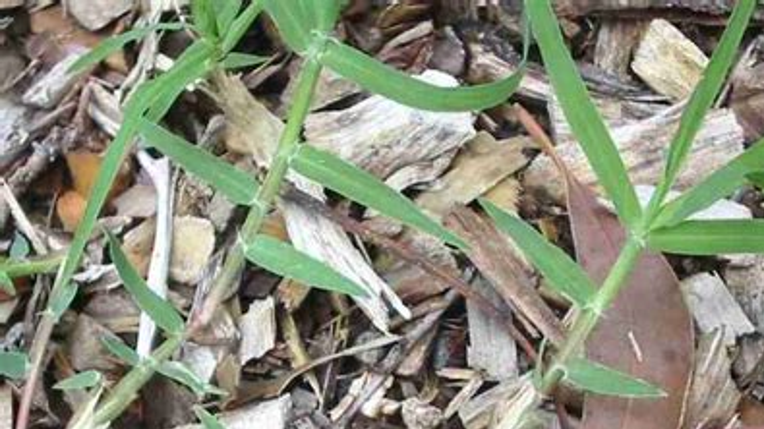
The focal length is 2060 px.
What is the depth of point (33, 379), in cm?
52.6
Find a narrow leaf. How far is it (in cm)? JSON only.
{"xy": [414, 85], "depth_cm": 49.1}
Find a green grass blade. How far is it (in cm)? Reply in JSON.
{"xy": [124, 142], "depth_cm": 50.2}
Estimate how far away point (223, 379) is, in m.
0.532
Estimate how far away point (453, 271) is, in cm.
53.5
